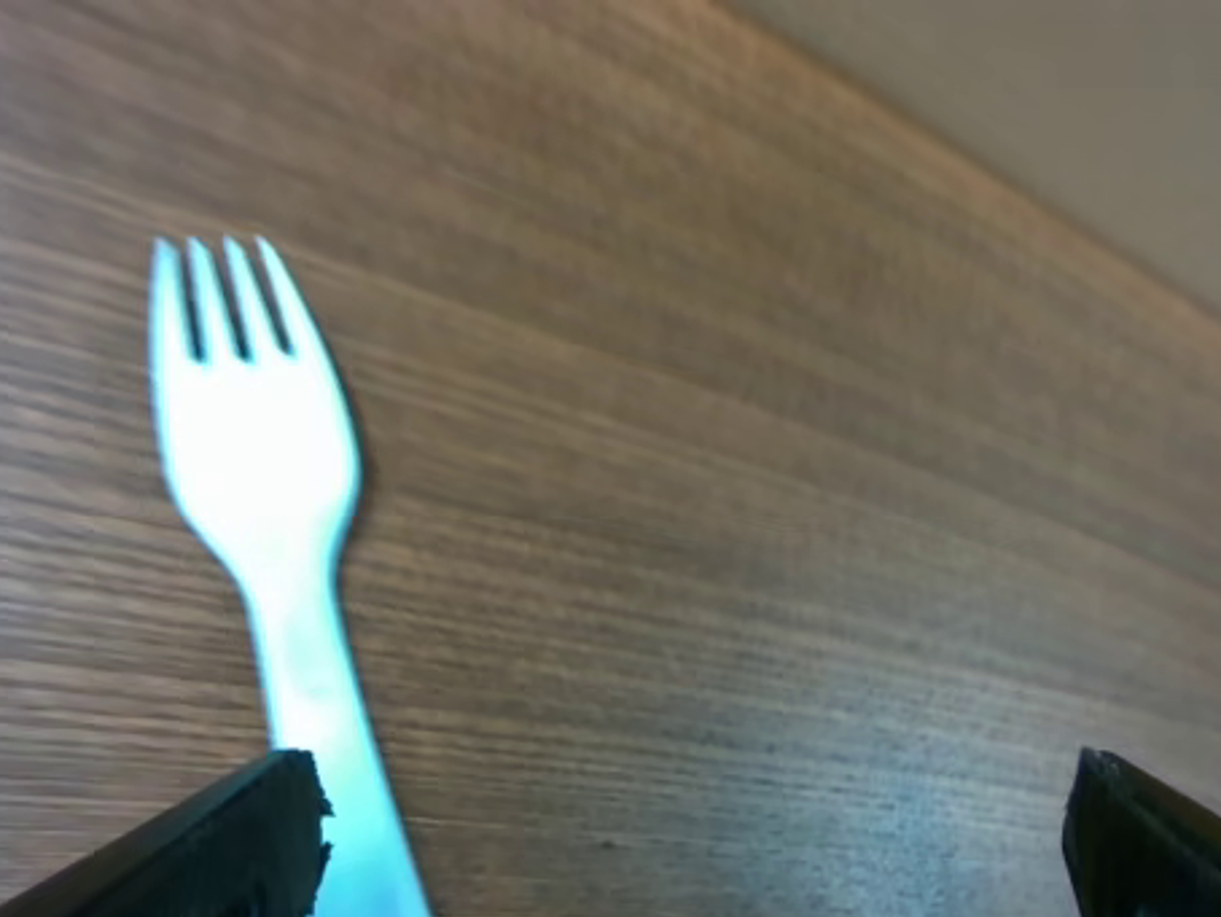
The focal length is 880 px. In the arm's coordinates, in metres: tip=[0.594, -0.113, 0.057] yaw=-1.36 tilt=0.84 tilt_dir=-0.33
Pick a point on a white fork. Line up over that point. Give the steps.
White fork: pixel (256, 439)
Going straight down, the gripper lands at: (494, 756)
Error right in the picture ≈ -0.044 m
Error up in the picture ≈ 0.050 m
Picture right, in the arm's axes = (cos(yaw), sin(yaw)) = (cos(-1.36), sin(-1.36)) = (0.209, -0.978)
Picture up, in the arm's axes = (-sin(yaw), cos(yaw)) = (0.978, 0.209)
Move = error right × picture right + error up × picture up = -0.044 × (0.209, -0.978) + 0.050 × (0.978, 0.209) = (0.040, 0.053) m
Target = tip + move = (0.594, -0.113) + (0.040, 0.053) = (0.634, -0.060) m
Length of the move = √(0.040² + 0.053²) = 0.066 m
Lined up before moving (within 0.02 m)? 0.066 ≥ 0.02, so no
